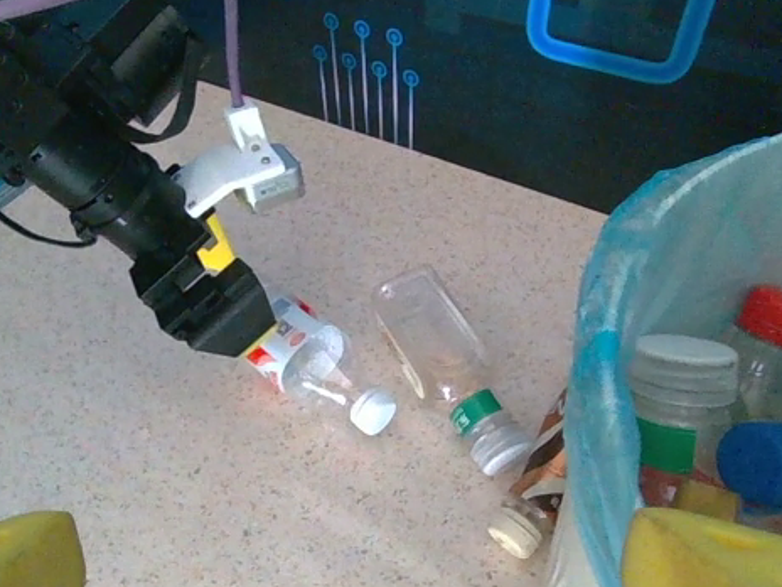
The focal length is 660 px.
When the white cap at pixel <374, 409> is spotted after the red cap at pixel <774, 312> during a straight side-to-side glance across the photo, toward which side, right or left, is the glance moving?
Left.
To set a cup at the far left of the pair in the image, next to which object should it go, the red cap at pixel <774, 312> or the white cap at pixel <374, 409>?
The white cap.
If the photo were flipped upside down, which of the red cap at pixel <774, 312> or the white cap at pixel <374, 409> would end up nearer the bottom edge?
The red cap.
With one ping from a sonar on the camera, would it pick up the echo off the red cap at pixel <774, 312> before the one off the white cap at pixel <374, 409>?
Yes.
